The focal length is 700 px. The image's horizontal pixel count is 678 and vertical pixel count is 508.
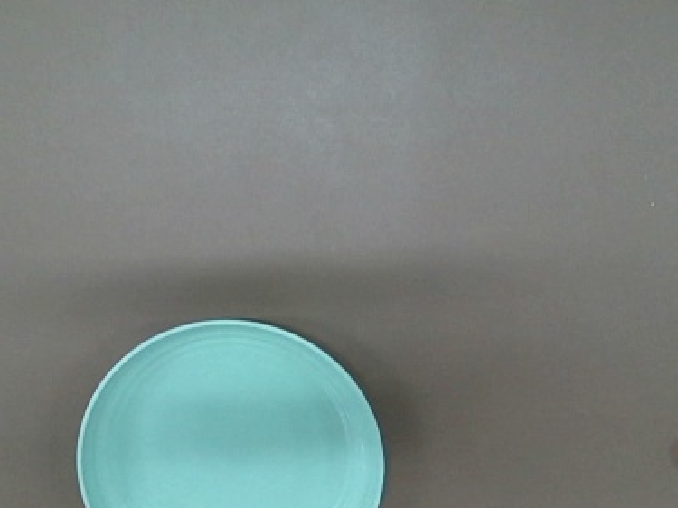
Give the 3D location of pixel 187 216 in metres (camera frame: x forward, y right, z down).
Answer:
(0.439, -0.096, -0.024)

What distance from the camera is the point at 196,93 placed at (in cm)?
43.2

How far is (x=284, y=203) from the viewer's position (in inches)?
17.43

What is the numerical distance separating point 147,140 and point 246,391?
0.170 m

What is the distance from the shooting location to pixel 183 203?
43.8cm

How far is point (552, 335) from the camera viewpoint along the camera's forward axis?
46.2 centimetres

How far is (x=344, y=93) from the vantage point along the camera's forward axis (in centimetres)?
43.8

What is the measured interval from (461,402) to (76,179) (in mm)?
286

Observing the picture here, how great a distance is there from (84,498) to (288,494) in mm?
133

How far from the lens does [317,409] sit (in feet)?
1.479

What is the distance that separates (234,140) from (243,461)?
20.8 centimetres

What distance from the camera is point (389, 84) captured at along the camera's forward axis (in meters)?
0.440

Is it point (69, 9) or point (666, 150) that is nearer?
point (69, 9)

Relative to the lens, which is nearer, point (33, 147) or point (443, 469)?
point (33, 147)

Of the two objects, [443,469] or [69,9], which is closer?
[69,9]

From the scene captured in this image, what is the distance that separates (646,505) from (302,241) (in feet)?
0.972

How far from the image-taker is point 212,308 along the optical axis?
17.57 inches

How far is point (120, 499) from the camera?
443 mm

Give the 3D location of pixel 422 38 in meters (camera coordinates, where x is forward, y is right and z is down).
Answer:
(0.438, 0.049, -0.128)

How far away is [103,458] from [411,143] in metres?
0.281

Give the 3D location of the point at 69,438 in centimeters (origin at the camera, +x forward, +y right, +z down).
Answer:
(44.9, -18.1, 12.3)
